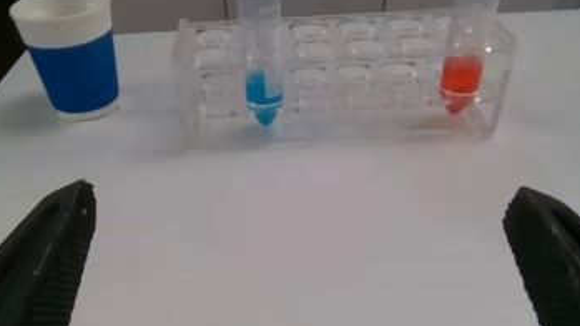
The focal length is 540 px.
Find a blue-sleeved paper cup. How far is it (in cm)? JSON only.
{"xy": [77, 75], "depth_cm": 43.2}
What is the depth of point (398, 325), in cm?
28.2
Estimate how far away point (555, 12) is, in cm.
57.5
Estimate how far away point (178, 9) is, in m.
1.291
